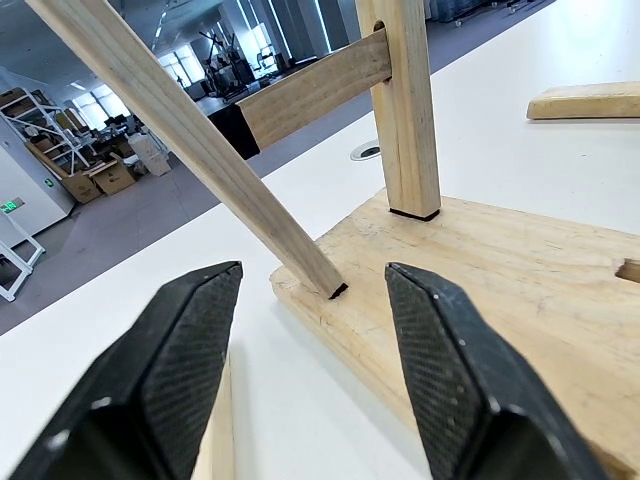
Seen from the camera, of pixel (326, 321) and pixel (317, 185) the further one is pixel (317, 185).
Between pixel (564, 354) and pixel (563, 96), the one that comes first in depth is pixel (564, 354).
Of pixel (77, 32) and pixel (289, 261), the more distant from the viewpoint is pixel (289, 261).
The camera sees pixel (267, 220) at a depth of 15.3 cm.
